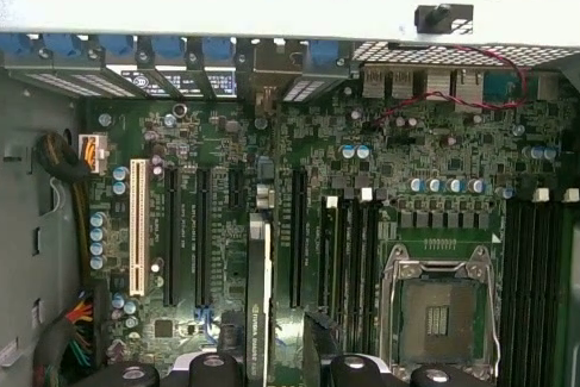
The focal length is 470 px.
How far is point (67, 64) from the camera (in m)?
0.19
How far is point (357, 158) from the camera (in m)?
0.31
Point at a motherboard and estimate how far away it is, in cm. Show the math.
Pixel: (356, 212)
Endpoints: (107, 286), (516, 242)
Span in the image = √((516 - 107)² + (286 - 242)²) = 411 px
Actual span ≈ 27.0 cm
Distance = focal length · actual span / span in the image = 470 · 27.0 / 411 = 30.9 cm
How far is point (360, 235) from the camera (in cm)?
30.5
